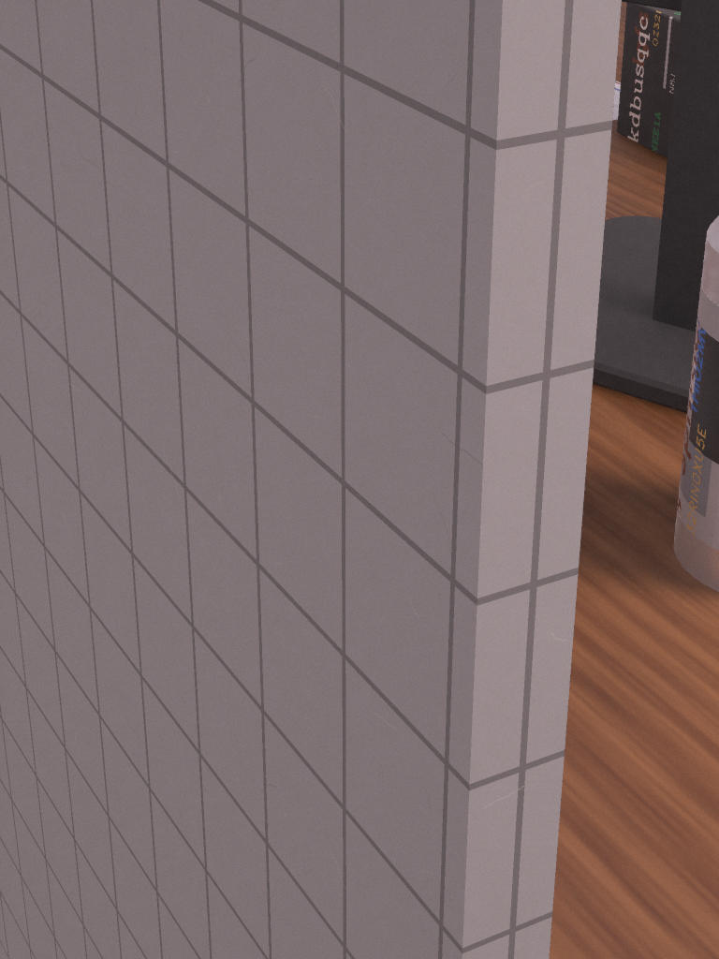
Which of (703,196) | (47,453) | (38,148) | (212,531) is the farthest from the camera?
(703,196)

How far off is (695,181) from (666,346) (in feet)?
0.22

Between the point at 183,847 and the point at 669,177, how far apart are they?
0.37 meters

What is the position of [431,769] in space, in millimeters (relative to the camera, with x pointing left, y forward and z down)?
(-13, 305, 52)

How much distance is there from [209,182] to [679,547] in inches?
11.27

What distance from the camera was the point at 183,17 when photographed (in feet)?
1.06

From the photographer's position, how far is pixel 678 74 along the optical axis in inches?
26.51

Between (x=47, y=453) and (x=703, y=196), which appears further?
(x=703, y=196)

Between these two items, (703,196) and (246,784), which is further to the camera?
(703,196)

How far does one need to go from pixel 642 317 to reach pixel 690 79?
106mm

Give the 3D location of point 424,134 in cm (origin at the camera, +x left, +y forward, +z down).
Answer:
(-1.0, 25.4, -5.2)

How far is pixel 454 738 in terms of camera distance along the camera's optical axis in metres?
0.29

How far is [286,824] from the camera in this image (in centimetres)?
37.9

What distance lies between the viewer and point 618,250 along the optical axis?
79.7 centimetres

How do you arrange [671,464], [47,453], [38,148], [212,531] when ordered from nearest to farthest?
[212,531]
[38,148]
[47,453]
[671,464]

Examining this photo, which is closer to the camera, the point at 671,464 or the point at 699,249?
the point at 671,464

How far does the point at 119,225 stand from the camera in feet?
1.26

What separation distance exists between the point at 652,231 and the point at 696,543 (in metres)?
0.30

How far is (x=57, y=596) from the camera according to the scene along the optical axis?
0.51 metres

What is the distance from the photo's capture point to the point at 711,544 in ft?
1.80

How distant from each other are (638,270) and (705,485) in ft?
0.82

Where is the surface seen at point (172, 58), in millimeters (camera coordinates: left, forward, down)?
(37, 334, -83)

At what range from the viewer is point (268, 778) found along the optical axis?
0.38 metres
